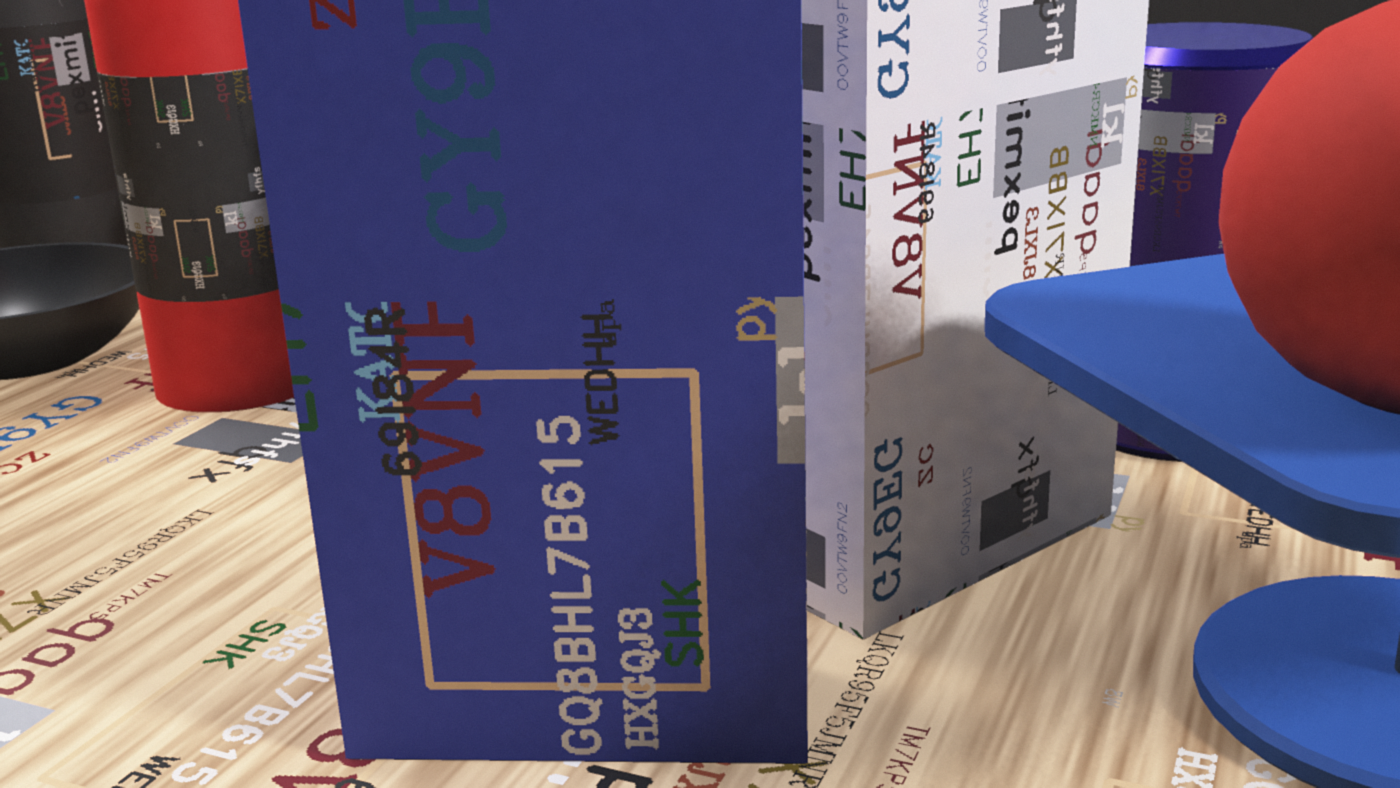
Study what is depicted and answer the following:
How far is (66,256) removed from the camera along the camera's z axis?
60.6 cm

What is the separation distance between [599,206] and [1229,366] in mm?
120

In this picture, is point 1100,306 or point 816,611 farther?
point 816,611

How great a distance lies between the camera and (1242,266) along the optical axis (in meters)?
0.243

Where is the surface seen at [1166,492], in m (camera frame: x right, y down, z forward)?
(0.134, 0.028, 0.423)

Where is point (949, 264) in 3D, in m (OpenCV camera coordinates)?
(0.057, -0.030, 0.336)

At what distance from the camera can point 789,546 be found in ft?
0.943

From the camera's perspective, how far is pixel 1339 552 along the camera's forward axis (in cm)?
38.5

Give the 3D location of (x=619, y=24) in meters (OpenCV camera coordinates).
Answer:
(-0.014, -0.064, 0.254)

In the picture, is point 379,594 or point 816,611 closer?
point 379,594

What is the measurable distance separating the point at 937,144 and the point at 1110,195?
7.0 centimetres

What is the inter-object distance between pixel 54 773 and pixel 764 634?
155 millimetres

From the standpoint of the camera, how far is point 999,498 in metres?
0.372

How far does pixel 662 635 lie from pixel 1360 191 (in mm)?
153

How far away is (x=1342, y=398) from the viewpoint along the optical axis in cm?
25.7

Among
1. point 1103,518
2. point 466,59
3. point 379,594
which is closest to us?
point 466,59

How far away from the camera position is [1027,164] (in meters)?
0.345

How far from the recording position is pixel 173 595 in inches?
15.16

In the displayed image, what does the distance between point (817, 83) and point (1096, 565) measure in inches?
5.99

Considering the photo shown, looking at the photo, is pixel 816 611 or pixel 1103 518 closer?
pixel 816 611

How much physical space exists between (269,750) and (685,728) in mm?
91

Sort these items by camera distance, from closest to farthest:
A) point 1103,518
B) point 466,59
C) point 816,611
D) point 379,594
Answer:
point 466,59 < point 379,594 < point 816,611 < point 1103,518

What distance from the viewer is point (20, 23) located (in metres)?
0.616
